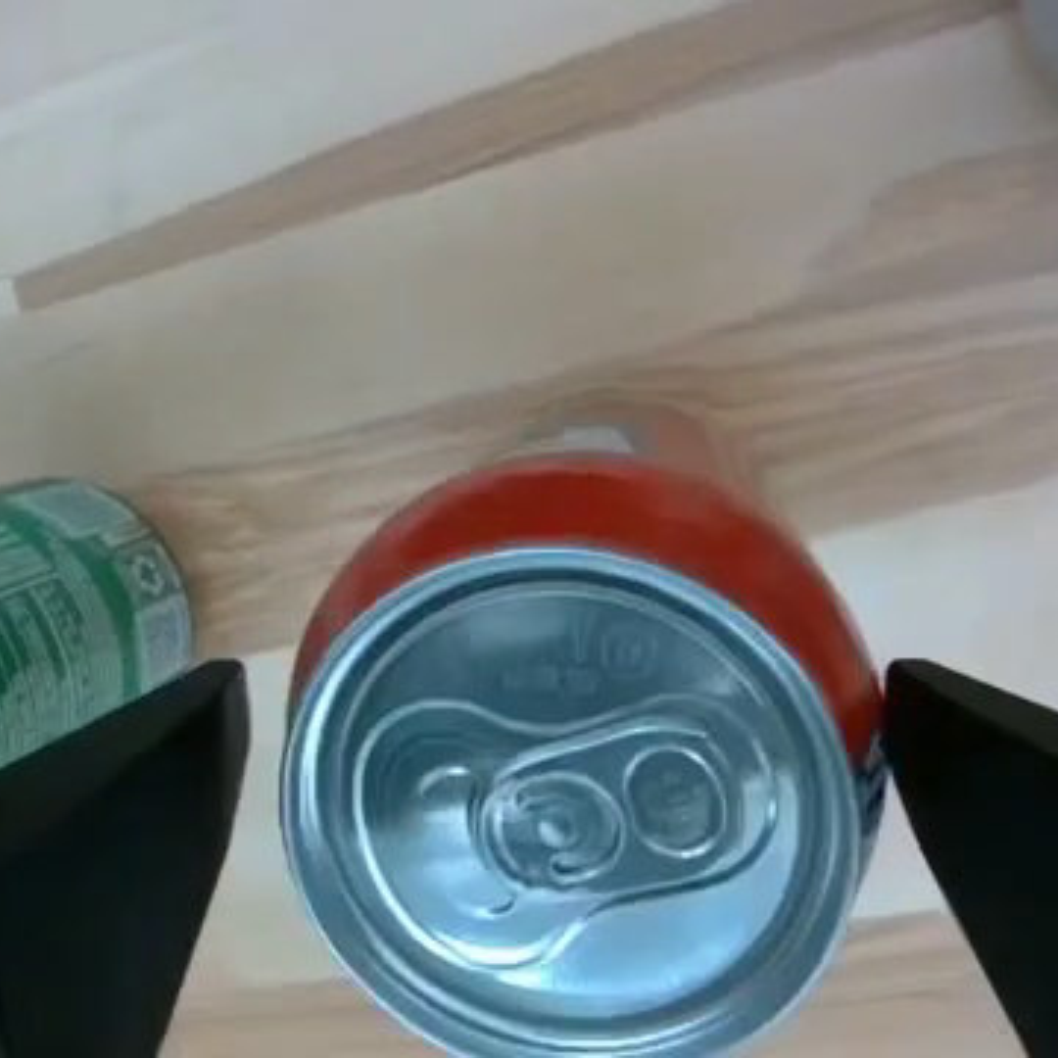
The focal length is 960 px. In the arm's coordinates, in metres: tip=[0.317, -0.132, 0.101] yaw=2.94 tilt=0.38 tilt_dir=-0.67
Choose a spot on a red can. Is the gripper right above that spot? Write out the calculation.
Red can: at (580, 771)
Where the gripper would land: (567, 705)
Offset right in the picture ≈ 0.007 m
Offset up in the picture ≈ 0.002 m
Picture right, in the arm's axes = (cos(yaw), sin(yaw)) = (cos(2.94), sin(2.94)) = (-0.980, 0.200)
Picture up, in the arm's axes = (-sin(yaw), cos(yaw)) = (-0.200, -0.980)
Move = offset right × picture right + offset up × picture up = 0.007 × (-0.980, 0.200) + 0.002 × (-0.200, -0.980) = (-0.007, -0.001) m
Goal = tip + move = (0.317, -0.132) + (-0.007, -0.001) = (0.310, -0.133) m
Length of the move = √((-0.007)² + (-0.001)²) = 0.007 m
Lined up (within 0.02 m)? 0.007 < 0.02, so yes
